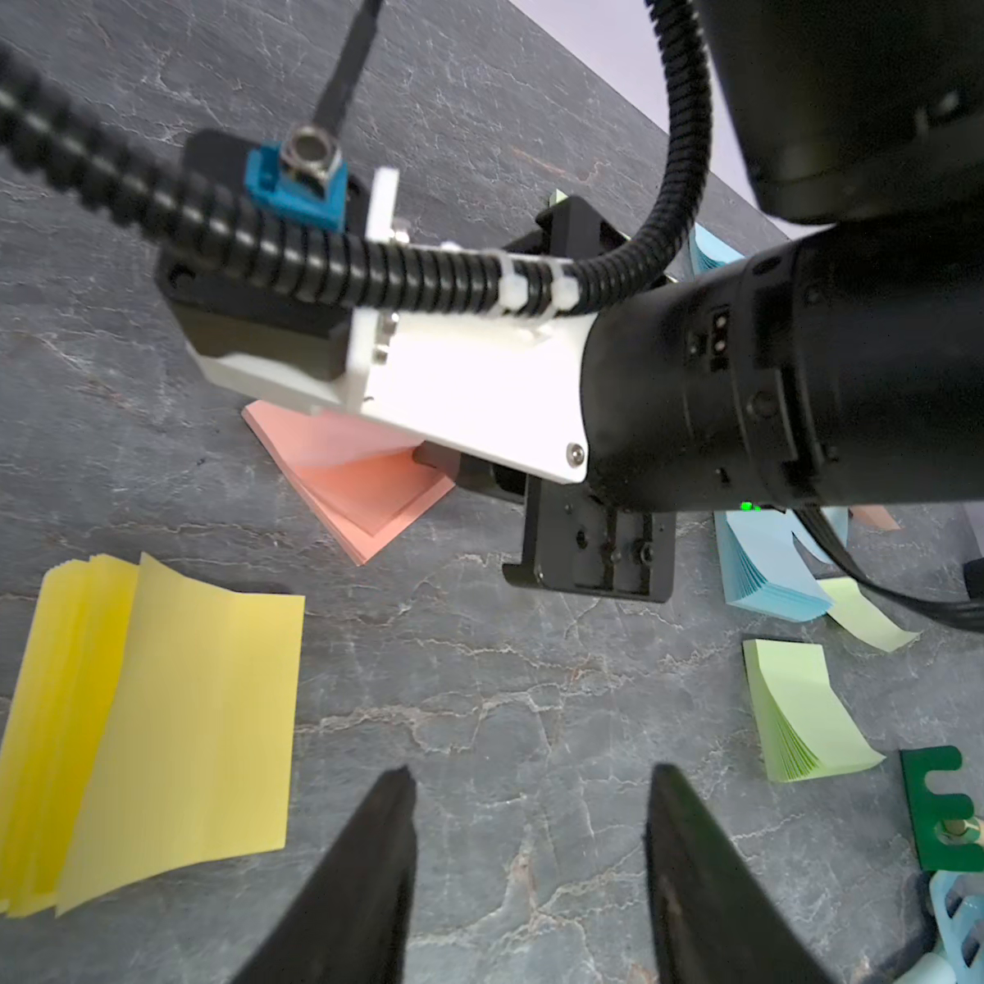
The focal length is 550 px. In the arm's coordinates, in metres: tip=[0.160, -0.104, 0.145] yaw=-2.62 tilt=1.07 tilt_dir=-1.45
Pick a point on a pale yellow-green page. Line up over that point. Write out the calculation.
Pale yellow-green page: at (186, 794)
Where the gripper would land: (296, 792)
Gap right in the image ≈ -0.036 m
Gap up in the image ≈ 0.000 m
Image right, in the arm's axes = (cos(yaw), sin(yaw)) = (cos(-2.62), sin(-2.62)) = (-0.867, -0.498)
Image up, in the arm's axes = (-sin(yaw), cos(yaw)) = (0.498, -0.867)
Move = gap right * image right + gap up * image up = -0.036 * (-0.867, -0.498) + 0.000 * (0.498, -0.867) = (0.031, 0.018) m
New position = tip + move = (0.160, -0.104) + (0.031, 0.018) = (0.191, -0.086) m
Length of the move = sqrt(0.031^2 + 0.018^2) = 0.036 m
Lined up to begin with (within 0.02 m)? 0.036 >= 0.02, so no
